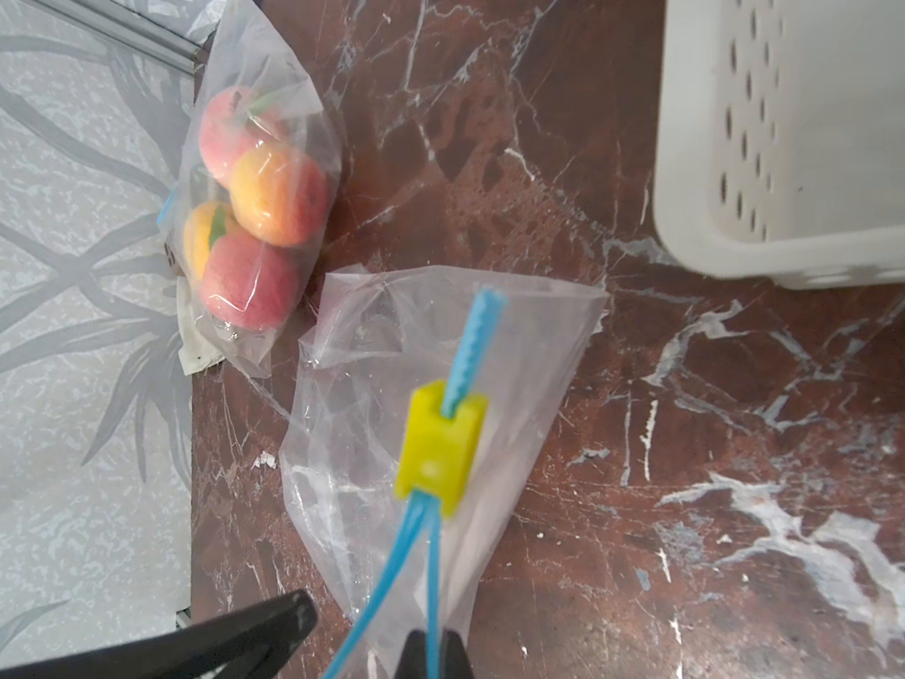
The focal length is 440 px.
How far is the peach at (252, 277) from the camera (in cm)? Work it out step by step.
Physical size ≈ 6.5 cm
Edges: (228, 322), (270, 245)
Apparent size = √((270 − 228)² + (322 − 245)²) = 88 px
Depth = focal length × physical size / apparent size = 440 × 6.5 / 88 = 32.5 cm
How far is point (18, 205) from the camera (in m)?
0.504
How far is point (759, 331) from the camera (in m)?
0.161
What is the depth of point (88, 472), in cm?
56.0
